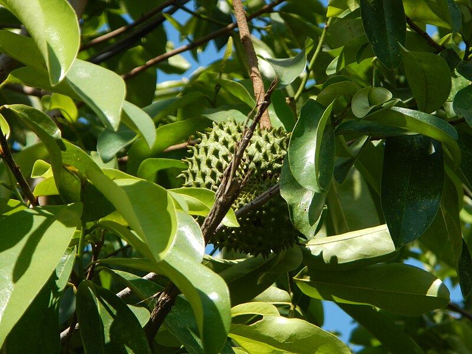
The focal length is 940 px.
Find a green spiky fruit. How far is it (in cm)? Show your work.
Location: (261, 179)
Edge pixels: (222, 122), (274, 252)
Apparent size = √((274 − 222)² + (252 − 122)²) = 140 px
Real size ≈ 13.1 cm
Distance from the camera = focal length × real size ÷ apparent size = 940 × 13.1 ÷ 140 = 88.0 cm
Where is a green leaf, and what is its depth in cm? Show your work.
Location: (377, 288)
Edge pixels: (294, 279), (448, 294)
Apparent size = √((448 − 294)² + (294 − 279)²) = 155 px
Real size ≈ 14.7 cm
Distance from the camera = focal length × real size ÷ apparent size = 940 × 14.7 ÷ 155 = 89.1 cm
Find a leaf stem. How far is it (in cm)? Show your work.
Location: (312, 60)
Edge pixels: (295, 101), (331, 17)
Apparent size = √((331 − 295)² + (101 − 17)²) = 91 px
Real size ≈ 10.0 cm
Distance from the camera = focal length × real size ÷ apparent size = 940 × 10.0 ÷ 91 = 103.3 cm
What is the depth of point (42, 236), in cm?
64.8
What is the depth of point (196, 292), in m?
0.612
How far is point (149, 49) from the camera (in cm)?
127.2
